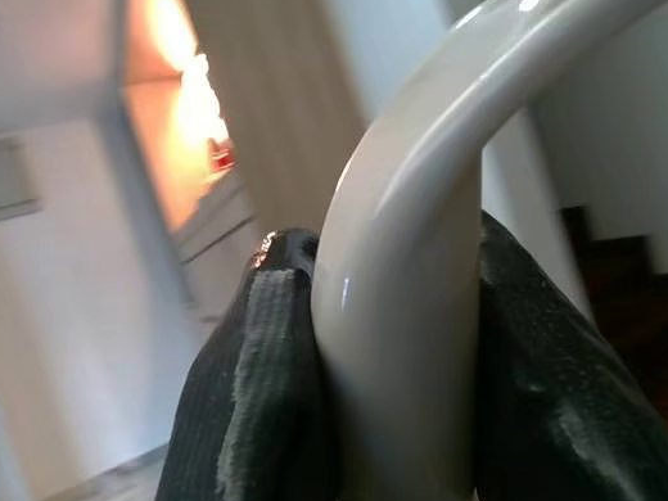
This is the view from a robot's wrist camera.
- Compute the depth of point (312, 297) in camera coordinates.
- Approximately 6.6 centimeters
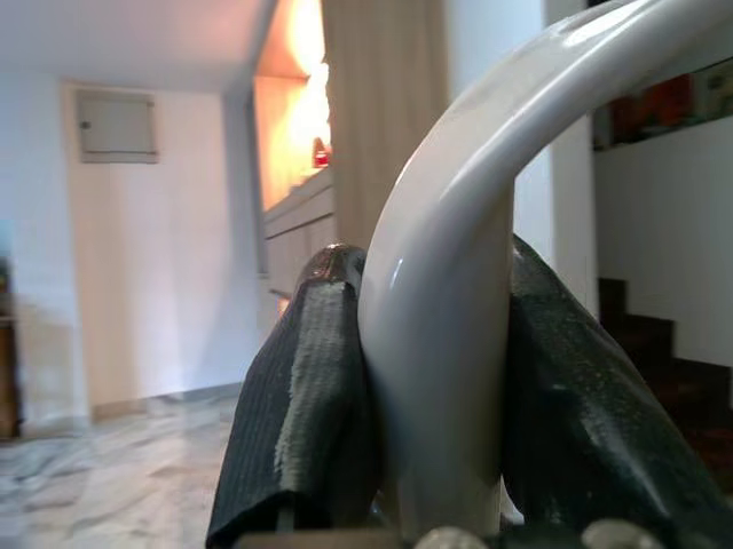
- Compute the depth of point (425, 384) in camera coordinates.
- Approximately 6.2 centimeters
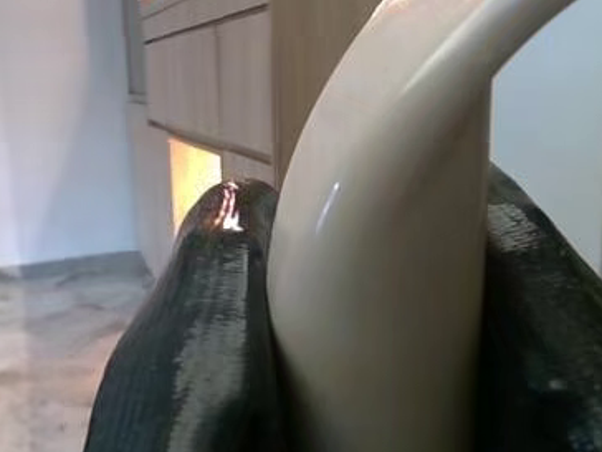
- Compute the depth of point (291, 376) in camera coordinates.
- Approximately 6.5 centimeters
